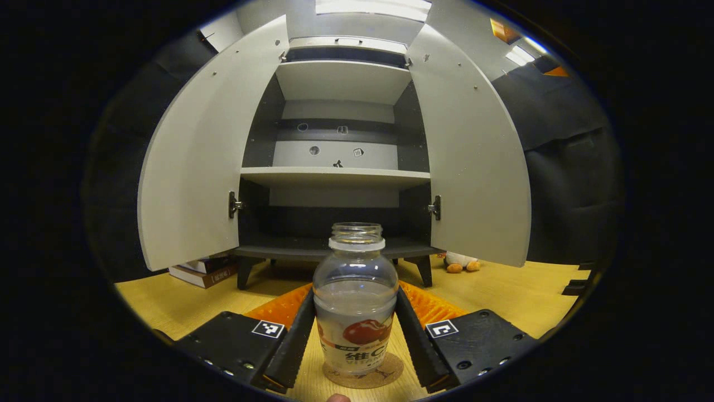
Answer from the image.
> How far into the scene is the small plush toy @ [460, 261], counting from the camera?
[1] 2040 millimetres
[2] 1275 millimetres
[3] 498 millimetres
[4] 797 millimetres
[3] 498 millimetres
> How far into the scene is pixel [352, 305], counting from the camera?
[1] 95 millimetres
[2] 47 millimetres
[1] 95 millimetres
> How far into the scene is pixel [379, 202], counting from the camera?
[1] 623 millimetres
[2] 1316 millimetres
[1] 623 millimetres
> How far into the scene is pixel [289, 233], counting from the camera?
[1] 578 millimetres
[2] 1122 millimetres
[1] 578 millimetres
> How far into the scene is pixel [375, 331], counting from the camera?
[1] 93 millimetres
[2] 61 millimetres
[1] 93 millimetres
